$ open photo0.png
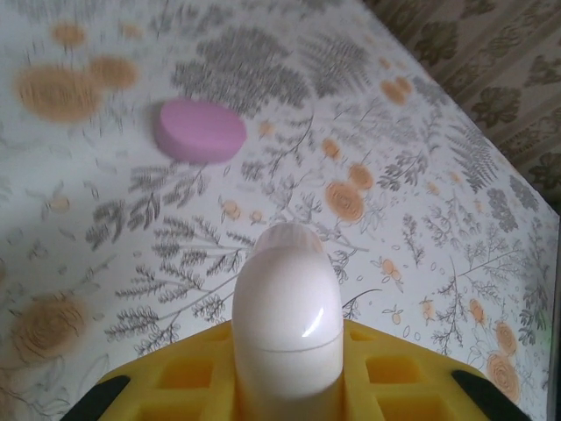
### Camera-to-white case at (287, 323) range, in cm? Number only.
5.6

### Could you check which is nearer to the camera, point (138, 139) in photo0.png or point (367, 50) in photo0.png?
point (138, 139) in photo0.png

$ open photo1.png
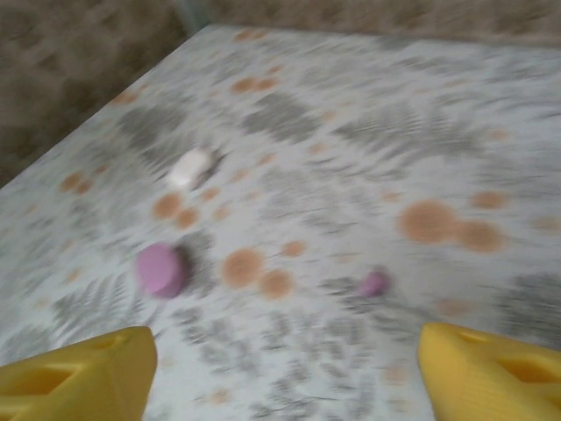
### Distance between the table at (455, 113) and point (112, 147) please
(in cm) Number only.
49.3

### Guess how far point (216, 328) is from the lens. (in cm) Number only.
29.6

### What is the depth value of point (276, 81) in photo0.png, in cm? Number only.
32.8

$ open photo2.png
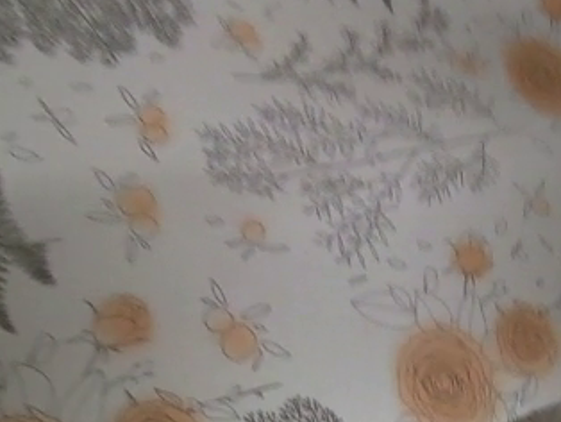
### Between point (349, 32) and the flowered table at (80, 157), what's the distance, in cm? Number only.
13.7

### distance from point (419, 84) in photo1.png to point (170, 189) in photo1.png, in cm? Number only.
33.3

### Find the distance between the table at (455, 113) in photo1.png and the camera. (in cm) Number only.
36.5

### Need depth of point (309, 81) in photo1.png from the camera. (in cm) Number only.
48.7

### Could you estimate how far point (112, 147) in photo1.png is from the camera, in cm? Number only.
54.6

